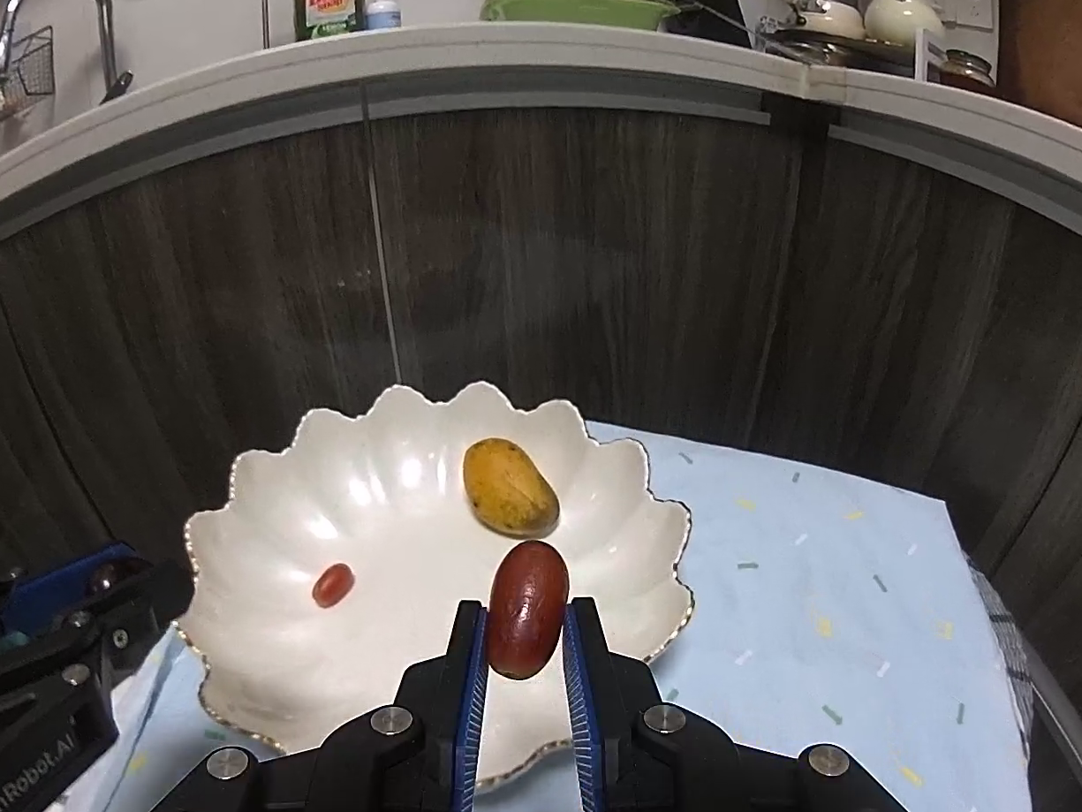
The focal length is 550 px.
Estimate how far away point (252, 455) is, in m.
0.327
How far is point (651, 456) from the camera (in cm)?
42.7
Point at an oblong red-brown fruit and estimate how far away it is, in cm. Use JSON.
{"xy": [529, 610], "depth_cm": 11.2}
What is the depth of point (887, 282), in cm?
40.6
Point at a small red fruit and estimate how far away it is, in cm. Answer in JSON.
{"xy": [334, 585], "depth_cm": 31.1}
